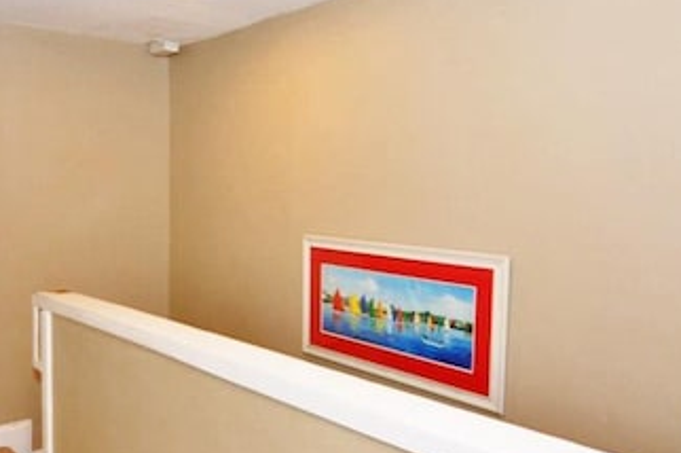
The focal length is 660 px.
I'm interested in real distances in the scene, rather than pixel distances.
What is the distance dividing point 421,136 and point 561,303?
785mm

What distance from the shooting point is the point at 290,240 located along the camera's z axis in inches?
120

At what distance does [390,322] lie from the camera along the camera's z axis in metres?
2.61

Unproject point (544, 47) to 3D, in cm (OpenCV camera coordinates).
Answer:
(62, -55, 213)

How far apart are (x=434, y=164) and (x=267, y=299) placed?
118 cm

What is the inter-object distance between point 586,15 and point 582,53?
0.36 feet

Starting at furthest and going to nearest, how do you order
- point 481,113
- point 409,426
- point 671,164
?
point 481,113
point 671,164
point 409,426

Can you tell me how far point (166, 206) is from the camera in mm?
3792

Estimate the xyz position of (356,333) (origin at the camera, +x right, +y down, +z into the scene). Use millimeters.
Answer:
(56, 445, 2750)

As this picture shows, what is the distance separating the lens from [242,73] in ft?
10.8

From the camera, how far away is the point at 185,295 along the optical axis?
3.72 meters

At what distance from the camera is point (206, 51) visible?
3.52 meters

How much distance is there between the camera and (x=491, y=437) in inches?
45.2

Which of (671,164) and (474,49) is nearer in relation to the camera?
(671,164)

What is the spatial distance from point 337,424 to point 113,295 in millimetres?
2566

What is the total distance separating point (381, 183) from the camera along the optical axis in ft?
8.67

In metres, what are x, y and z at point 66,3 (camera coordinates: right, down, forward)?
(-1.22, -0.99, 2.80)

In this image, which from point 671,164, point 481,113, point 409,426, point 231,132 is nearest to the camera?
point 409,426

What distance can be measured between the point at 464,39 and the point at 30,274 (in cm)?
241

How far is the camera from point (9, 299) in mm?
3196

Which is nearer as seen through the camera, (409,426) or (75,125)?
(409,426)

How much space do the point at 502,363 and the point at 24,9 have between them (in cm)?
255

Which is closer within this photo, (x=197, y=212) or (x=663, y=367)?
(x=663, y=367)
